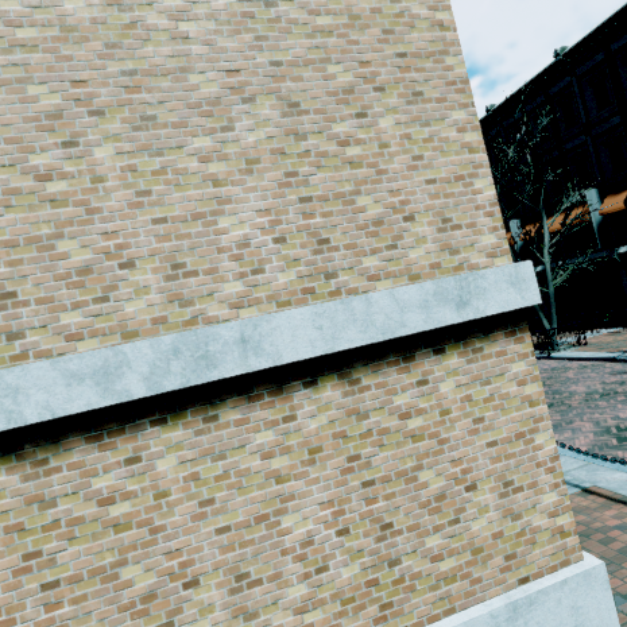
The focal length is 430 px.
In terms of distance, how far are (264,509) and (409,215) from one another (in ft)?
8.63

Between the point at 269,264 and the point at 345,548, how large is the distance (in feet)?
7.41

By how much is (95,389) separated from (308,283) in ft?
5.64

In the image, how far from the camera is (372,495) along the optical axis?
3443 mm

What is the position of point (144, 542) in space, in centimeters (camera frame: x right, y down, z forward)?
(-118, 159, 295)

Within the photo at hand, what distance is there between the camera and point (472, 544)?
144 inches

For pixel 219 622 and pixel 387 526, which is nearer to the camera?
pixel 219 622

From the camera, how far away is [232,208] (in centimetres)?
331

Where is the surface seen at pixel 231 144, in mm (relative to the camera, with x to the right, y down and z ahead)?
(-652, -1328, 3344)

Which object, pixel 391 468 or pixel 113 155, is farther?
pixel 391 468

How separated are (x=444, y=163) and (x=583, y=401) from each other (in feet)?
34.4

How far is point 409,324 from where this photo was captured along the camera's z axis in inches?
139

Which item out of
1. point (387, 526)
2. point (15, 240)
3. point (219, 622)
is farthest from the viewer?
point (387, 526)

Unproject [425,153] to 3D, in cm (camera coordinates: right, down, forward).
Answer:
(97, -141, 382)

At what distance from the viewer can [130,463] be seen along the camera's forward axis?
2964 mm

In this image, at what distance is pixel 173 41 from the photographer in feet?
10.8

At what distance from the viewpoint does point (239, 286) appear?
10.7 feet

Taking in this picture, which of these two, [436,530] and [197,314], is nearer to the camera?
[197,314]

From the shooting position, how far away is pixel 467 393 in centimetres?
375

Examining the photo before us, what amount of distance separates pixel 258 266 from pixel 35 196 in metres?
1.64

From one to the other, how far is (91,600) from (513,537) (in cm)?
330

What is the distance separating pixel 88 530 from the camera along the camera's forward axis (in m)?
2.86

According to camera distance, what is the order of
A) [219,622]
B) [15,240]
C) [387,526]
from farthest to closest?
[387,526], [219,622], [15,240]
